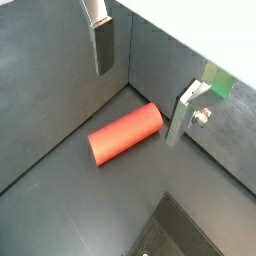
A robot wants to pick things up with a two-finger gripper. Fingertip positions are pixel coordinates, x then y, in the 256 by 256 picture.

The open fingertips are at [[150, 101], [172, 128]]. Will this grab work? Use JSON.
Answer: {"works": false, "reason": "misses"}

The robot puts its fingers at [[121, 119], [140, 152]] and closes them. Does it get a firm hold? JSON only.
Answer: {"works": true}

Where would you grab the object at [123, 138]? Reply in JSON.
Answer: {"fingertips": [[112, 120], [128, 164]]}

